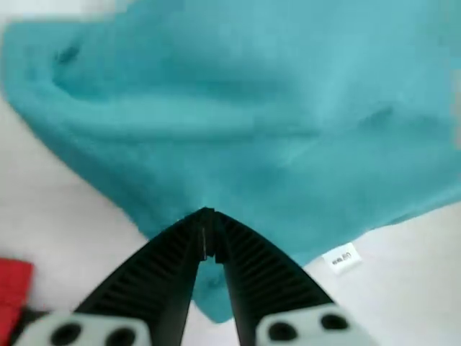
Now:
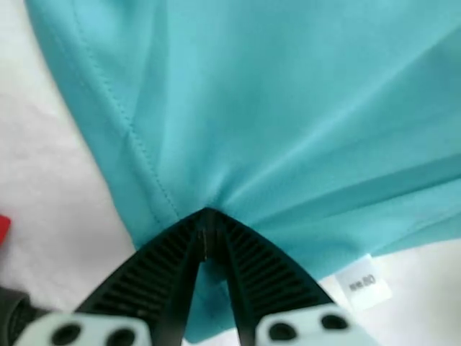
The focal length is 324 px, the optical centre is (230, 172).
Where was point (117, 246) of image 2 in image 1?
hidden
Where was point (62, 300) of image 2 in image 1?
hidden
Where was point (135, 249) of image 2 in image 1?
hidden
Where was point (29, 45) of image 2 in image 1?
[38, 143]
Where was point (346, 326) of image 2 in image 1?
on the gripper
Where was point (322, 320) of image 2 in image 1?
on the gripper
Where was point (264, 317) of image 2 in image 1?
on the gripper
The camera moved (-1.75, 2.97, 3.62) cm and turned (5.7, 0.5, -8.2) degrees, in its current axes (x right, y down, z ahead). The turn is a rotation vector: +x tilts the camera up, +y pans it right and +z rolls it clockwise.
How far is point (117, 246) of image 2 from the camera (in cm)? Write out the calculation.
In image 1: hidden, so can't triangulate
Estimated depth ≈ 12.7 cm
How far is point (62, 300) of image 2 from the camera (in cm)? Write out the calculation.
In image 1: hidden, so can't triangulate
Estimated depth ≈ 13.7 cm
